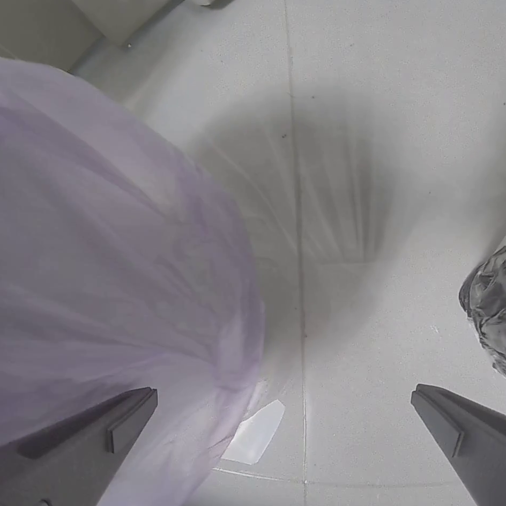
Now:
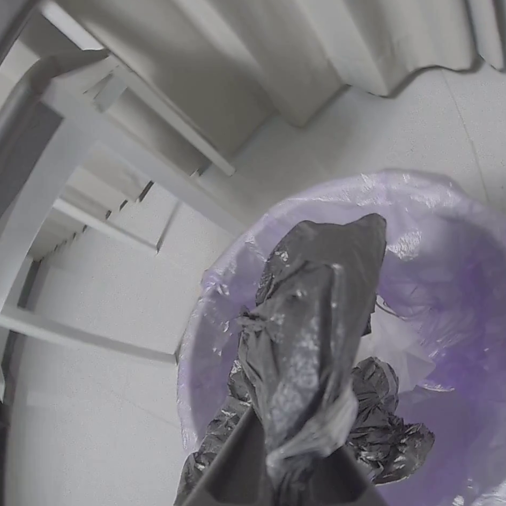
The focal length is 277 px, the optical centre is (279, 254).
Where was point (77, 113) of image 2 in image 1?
moved
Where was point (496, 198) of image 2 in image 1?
[302, 110]
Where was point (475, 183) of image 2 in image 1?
[281, 92]
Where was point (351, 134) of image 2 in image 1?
[166, 50]
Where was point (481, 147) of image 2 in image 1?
[298, 53]
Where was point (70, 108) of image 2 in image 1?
moved
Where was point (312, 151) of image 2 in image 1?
[126, 74]
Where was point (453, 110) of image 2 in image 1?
[279, 15]
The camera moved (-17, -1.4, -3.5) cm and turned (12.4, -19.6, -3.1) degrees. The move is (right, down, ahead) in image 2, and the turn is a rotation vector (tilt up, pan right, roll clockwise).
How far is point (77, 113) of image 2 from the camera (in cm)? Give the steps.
In image 1: it moved, so can't triangulate
Estimated depth ≈ 20.4 cm
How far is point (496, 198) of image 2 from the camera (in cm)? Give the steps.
In image 1: (302, 110)
Lens distortion: too large to triangulate
Estimated depth ≈ 32.2 cm
